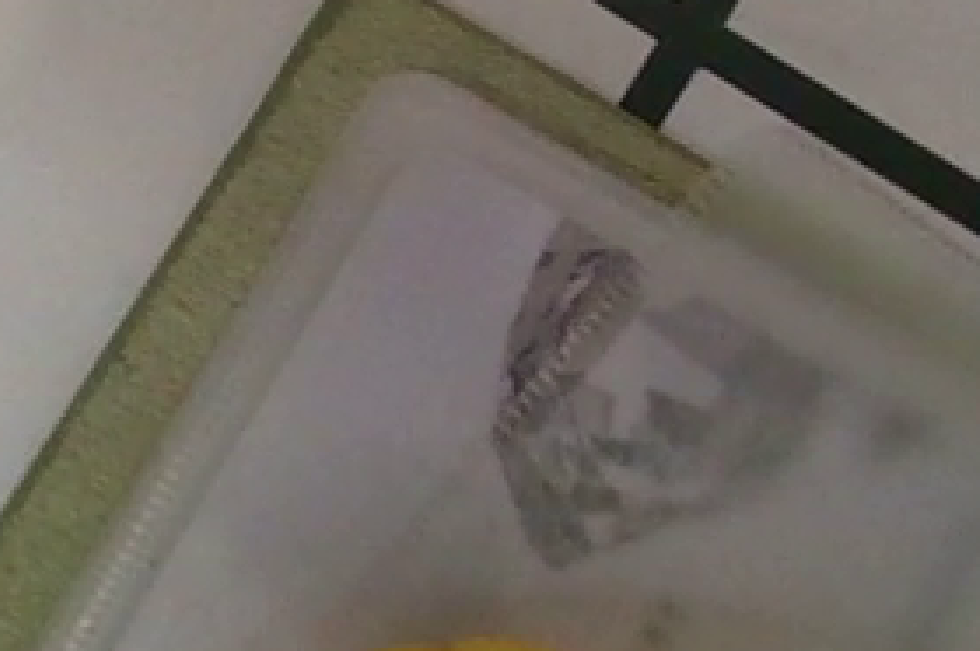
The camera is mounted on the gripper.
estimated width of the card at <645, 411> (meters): 0.019
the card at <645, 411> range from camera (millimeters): 102
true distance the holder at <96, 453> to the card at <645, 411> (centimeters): 4.2
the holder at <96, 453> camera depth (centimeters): 10.6
